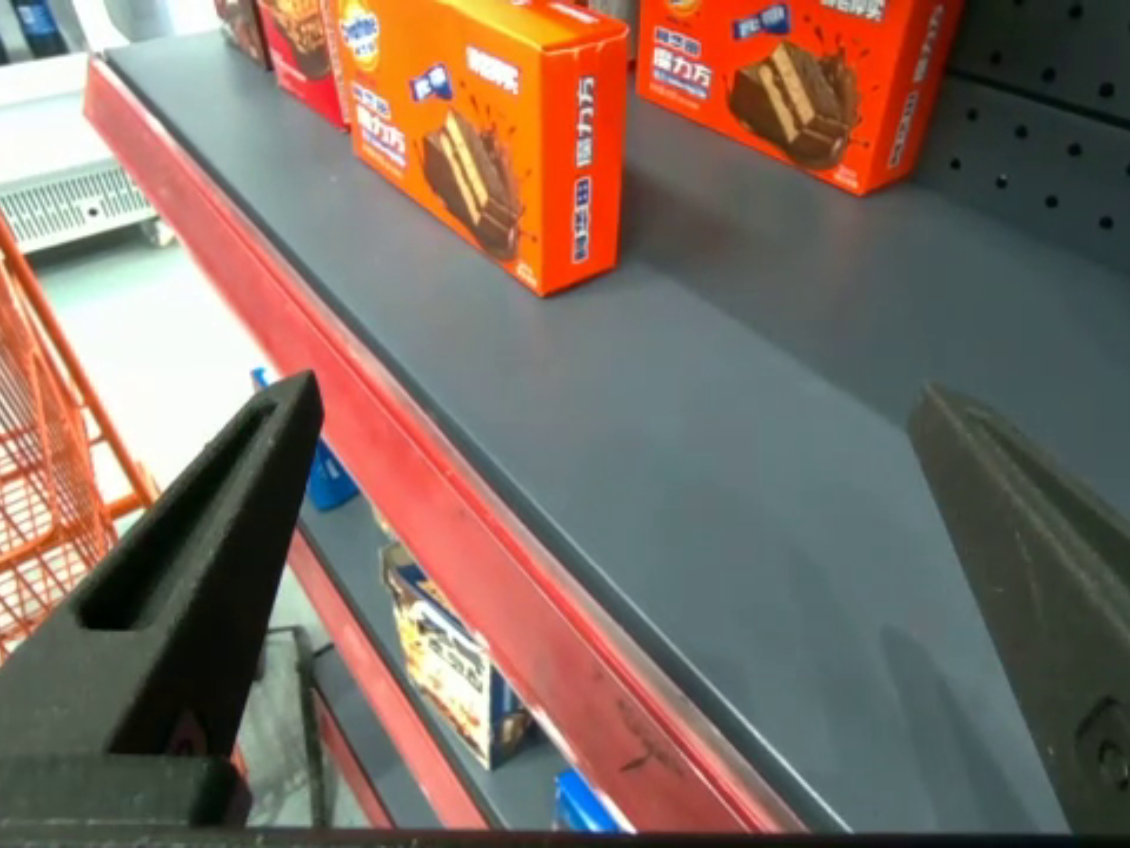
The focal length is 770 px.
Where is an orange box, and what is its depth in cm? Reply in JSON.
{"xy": [808, 74], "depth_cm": 41.2}
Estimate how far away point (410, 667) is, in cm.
60.0
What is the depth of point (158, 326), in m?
1.578
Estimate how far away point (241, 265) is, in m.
0.407
